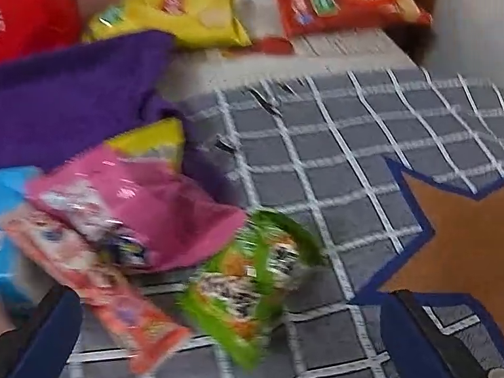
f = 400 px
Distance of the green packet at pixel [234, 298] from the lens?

19.6 cm

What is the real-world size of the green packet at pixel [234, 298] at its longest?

7.5 cm

